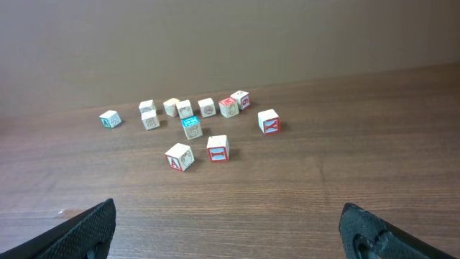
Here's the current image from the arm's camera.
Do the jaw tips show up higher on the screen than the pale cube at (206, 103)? no
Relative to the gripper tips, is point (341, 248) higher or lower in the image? lower
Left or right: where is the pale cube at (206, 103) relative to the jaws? left
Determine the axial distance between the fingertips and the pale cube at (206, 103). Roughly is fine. approx. 40 centimeters
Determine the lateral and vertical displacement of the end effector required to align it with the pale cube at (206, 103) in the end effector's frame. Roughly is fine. 5 centimeters left, then 9 centimeters down
